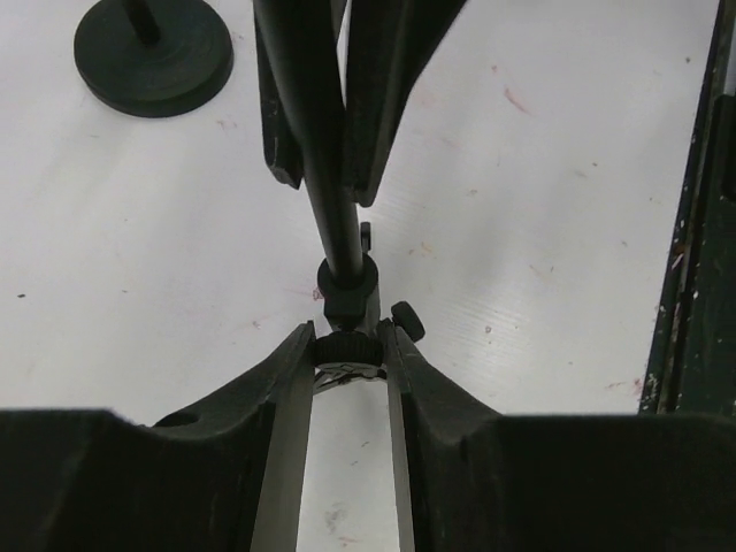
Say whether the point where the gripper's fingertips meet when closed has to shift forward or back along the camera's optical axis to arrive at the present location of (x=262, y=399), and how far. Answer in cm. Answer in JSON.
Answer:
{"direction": "back", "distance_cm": 6.3}

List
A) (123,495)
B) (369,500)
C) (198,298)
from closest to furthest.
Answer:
(123,495), (369,500), (198,298)

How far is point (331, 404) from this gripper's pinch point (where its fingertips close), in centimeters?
15.4

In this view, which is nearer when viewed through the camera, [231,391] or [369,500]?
[231,391]

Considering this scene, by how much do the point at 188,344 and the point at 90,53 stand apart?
0.230 meters

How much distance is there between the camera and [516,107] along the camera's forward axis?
0.377 metres

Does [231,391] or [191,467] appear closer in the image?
[191,467]

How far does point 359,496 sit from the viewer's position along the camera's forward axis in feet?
0.902

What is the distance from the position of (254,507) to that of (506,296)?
28.2 cm

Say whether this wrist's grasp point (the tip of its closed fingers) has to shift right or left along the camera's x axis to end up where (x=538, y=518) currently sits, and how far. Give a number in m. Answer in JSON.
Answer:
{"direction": "right", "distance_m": 0.018}

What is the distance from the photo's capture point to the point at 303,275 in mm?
313

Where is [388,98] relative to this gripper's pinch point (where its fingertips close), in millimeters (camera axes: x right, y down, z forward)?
(9, -51, -70)

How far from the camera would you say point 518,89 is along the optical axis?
383mm

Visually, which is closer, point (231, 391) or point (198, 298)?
point (231, 391)

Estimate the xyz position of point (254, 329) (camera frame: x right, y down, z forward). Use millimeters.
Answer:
(-77, 32, 299)

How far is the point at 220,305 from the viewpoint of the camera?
301 mm

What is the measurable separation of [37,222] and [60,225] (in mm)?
15

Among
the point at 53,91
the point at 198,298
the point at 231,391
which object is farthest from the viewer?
the point at 53,91

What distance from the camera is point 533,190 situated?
0.354 meters

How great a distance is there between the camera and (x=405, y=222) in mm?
334

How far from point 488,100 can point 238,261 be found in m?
0.243

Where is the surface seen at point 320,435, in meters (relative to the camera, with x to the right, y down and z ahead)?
(-0.032, 0.097, 0.283)

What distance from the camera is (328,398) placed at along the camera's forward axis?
291 millimetres

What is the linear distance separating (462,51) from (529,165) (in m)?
0.120

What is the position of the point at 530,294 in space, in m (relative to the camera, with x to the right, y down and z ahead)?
(0.116, 0.010, 0.327)

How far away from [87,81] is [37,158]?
67 millimetres

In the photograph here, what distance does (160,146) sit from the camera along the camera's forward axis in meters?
0.331
